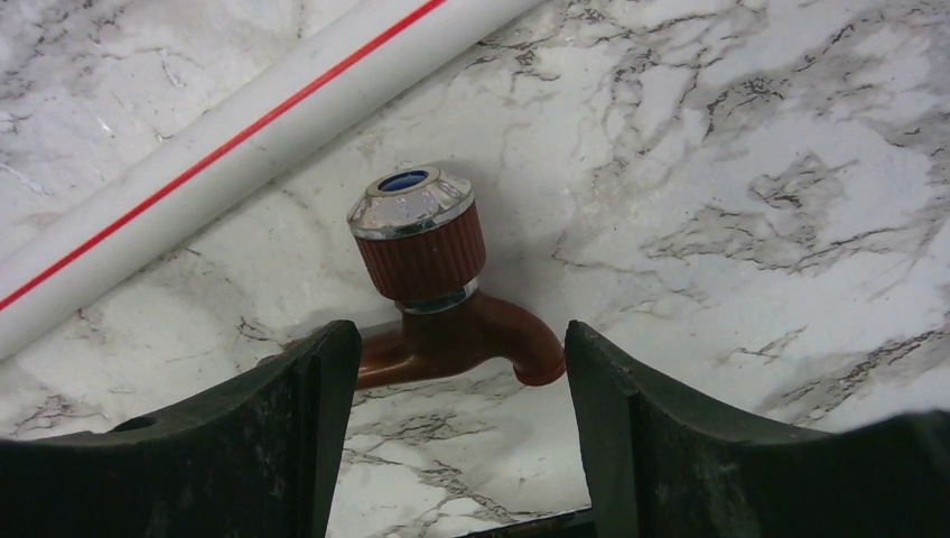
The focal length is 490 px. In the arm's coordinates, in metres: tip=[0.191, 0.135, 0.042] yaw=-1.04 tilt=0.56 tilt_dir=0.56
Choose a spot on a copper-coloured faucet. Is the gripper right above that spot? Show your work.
Copper-coloured faucet: at (448, 325)
Where the gripper would land: (461, 326)
Error right in the picture ≈ -0.004 m
Error up in the picture ≈ 0.000 m
Picture right, in the arm's axes = (cos(yaw), sin(yaw)) = (cos(-1.04), sin(-1.04)) = (0.506, -0.862)
Picture up, in the arm's axes = (-sin(yaw), cos(yaw)) = (0.862, 0.506)
Move = error right × picture right + error up × picture up = -0.004 × (0.506, -0.862) + 0.000 × (0.862, 0.506) = (-0.002, 0.003) m
Goal = tip + move = (0.191, 0.135) + (-0.002, 0.003) = (0.189, 0.138) m
Length of the move = √((-0.002)² + 0.003²) = 0.004 m
Lined up (within 0.02 m)? 0.004 < 0.02, so yes
